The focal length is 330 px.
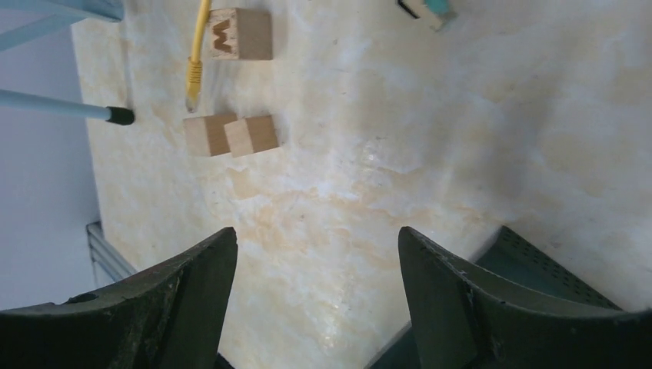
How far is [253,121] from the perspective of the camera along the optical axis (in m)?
0.231

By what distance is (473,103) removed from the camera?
161 mm

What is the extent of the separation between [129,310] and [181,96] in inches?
11.03

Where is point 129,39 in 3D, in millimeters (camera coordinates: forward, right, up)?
(333, -199, 149)

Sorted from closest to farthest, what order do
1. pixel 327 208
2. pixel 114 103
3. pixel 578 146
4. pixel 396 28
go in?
pixel 578 146, pixel 396 28, pixel 327 208, pixel 114 103

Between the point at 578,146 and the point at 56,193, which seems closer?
the point at 578,146

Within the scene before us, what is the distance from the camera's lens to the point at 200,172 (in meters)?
0.321

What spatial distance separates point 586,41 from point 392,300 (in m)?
0.174

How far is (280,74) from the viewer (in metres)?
0.229

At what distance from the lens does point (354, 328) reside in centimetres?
25.3

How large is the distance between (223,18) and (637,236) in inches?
9.44

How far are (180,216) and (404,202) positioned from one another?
0.271 meters

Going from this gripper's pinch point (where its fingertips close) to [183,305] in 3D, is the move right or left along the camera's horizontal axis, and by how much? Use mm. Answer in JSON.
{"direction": "left", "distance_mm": 35}

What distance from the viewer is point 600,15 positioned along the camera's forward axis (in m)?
0.126

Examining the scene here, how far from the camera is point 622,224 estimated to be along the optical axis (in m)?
0.139

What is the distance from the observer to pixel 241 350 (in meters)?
0.370

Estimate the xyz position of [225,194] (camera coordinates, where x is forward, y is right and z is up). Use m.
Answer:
(0.306, -0.093, -0.007)

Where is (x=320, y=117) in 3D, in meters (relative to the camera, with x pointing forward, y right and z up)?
(0.219, -0.004, 0.046)

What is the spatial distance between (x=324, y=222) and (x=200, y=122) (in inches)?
4.68

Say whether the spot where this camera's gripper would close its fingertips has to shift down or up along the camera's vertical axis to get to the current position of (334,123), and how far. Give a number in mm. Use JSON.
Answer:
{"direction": "up", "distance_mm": 61}

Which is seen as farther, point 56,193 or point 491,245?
point 56,193

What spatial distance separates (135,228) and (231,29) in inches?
14.13

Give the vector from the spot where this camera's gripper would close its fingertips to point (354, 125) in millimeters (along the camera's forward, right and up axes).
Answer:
(55, 21, 58)

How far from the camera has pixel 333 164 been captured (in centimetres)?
22.3

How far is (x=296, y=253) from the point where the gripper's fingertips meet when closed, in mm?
126

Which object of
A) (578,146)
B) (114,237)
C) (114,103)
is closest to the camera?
(578,146)

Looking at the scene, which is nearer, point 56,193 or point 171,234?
point 171,234
